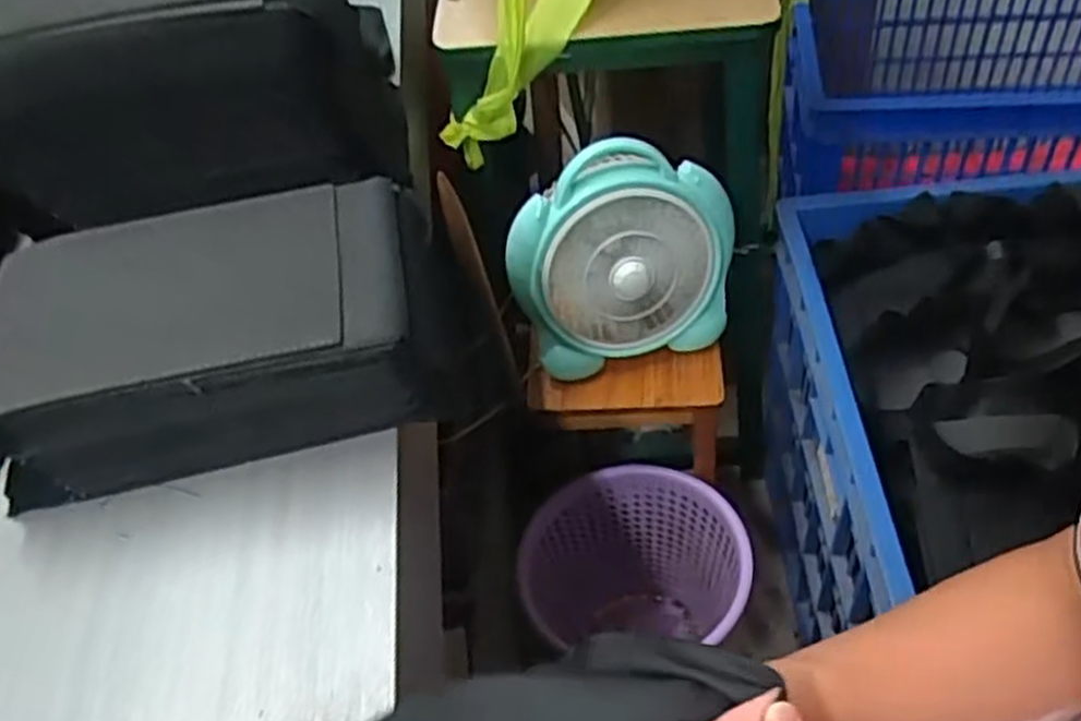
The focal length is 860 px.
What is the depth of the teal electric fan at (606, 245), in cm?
90.6
